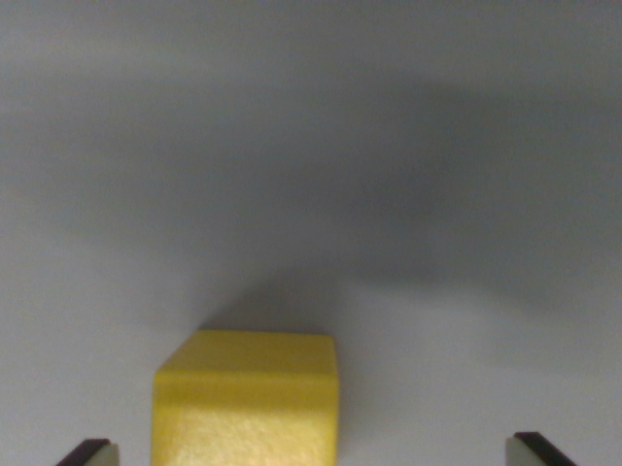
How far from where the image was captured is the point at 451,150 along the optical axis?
0.582ft

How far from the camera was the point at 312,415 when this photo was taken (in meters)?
0.14

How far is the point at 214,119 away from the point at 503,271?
98 mm

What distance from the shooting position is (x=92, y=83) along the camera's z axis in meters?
0.17

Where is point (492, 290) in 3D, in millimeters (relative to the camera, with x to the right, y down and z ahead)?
(54, 16, 181)

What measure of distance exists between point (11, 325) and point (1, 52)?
8.0 cm

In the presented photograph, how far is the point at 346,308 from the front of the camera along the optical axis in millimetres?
181

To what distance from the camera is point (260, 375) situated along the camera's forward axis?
5.49 inches

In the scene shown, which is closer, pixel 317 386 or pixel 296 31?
pixel 317 386

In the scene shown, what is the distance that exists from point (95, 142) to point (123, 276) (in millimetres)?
41

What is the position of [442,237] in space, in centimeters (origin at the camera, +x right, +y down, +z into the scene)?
(3.9, -0.1, 17.9)

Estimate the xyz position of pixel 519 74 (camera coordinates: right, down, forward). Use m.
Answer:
(0.060, -0.048, 0.175)

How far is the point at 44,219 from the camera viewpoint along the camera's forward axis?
0.584 ft

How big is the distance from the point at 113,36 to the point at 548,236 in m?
0.14

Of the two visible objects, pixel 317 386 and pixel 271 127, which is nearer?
pixel 317 386

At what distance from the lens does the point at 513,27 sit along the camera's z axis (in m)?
0.17

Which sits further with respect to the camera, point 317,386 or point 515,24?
point 515,24

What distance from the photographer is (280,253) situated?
179 mm

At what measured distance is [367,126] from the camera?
0.579 ft

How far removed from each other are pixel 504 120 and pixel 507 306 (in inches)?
2.19

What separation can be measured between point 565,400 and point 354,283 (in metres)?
0.07
